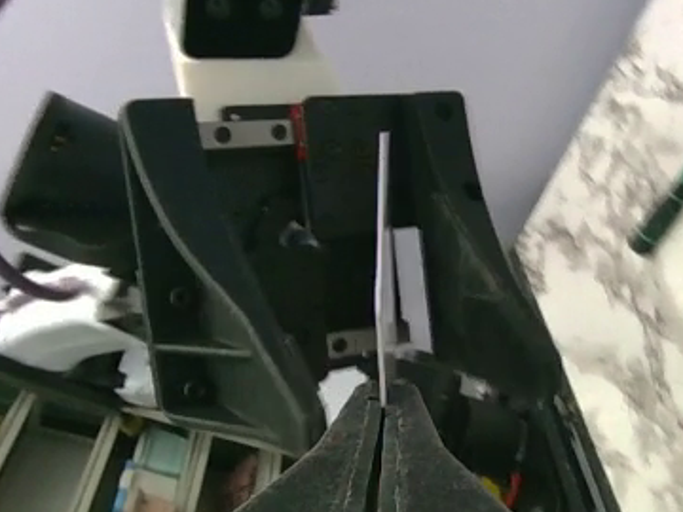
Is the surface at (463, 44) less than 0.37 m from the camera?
no
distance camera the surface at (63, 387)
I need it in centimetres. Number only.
57.8
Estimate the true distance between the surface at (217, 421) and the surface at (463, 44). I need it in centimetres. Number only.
60.5
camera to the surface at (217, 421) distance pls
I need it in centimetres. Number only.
21.9
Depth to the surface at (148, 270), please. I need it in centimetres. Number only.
23.6
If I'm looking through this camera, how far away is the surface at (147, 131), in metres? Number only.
0.230
